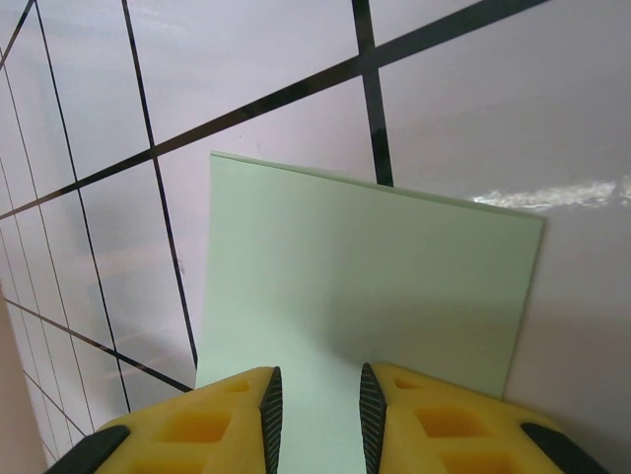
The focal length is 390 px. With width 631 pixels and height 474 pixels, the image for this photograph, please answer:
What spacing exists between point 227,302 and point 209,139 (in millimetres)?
54

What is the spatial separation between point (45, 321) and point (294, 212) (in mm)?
361

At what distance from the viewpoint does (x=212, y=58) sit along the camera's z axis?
0.111m

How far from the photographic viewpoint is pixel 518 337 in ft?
0.224

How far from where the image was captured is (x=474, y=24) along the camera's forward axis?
0.207 ft

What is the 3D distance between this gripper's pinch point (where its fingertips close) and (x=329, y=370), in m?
0.011

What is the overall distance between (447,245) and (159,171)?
115 millimetres

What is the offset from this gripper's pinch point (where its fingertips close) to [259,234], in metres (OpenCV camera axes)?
(-0.018, -0.036, 0.019)

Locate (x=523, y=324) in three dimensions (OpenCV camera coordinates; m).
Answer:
(0.036, 0.014, 0.067)

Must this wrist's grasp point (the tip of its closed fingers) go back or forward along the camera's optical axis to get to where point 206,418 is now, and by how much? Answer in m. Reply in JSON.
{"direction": "back", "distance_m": 0.023}

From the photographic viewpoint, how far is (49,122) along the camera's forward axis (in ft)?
0.749

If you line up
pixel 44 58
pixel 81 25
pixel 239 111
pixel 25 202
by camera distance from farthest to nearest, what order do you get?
pixel 25 202, pixel 44 58, pixel 81 25, pixel 239 111

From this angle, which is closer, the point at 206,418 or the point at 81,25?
the point at 206,418

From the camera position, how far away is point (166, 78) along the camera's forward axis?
13.0cm

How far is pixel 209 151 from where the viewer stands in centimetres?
12.1

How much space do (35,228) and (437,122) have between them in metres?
0.343

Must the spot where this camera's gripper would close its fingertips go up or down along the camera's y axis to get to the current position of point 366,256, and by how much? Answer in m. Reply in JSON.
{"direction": "up", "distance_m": 0.031}

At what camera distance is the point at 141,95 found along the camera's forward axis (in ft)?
0.475

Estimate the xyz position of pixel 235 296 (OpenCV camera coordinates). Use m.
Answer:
(-0.026, 0.018, 0.128)

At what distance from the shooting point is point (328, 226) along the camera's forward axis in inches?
3.69

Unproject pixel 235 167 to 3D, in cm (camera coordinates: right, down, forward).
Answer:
(-2.3, -2.2, 11.4)

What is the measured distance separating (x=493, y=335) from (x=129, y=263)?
16.6 centimetres

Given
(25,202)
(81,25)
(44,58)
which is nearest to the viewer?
(81,25)

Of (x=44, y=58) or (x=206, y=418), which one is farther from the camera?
(x=44, y=58)

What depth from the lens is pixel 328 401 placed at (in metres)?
0.106

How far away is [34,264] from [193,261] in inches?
11.19

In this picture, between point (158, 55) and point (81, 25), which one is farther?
point (81, 25)
